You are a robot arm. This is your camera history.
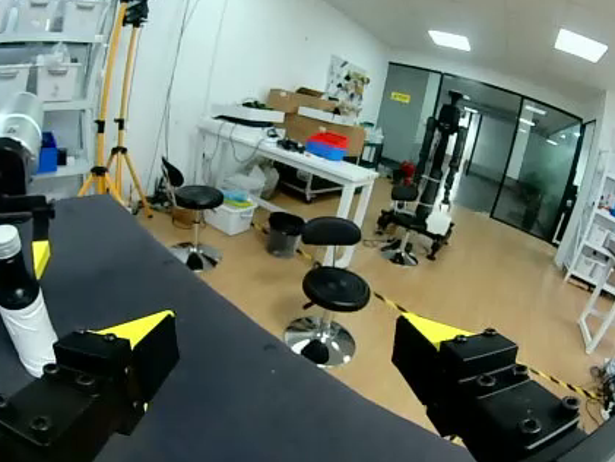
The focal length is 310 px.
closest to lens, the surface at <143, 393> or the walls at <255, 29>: The surface at <143, 393>
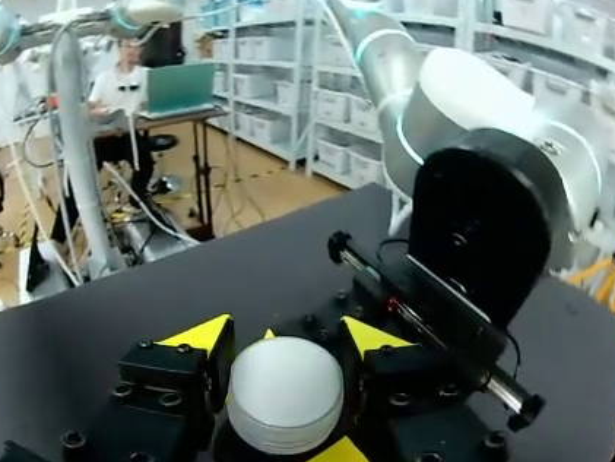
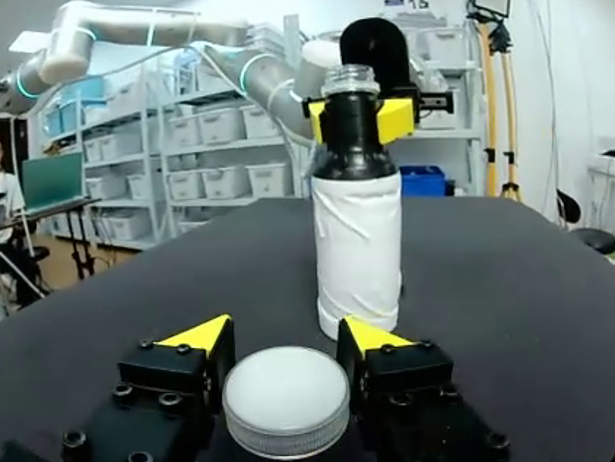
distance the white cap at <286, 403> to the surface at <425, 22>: 2.57 m
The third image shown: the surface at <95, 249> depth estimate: 2.75 m
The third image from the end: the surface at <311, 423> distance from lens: 0.34 m
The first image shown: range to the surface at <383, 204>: 4.03 m
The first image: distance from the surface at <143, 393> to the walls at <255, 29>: 3.39 m
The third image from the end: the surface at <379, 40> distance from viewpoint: 4.63 m
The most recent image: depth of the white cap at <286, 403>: 0.08 m
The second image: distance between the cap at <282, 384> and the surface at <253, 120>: 3.16 m
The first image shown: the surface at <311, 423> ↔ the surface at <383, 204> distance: 3.88 m
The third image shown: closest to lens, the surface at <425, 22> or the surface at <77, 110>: The surface at <425, 22>
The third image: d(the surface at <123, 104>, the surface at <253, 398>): 3.07 m
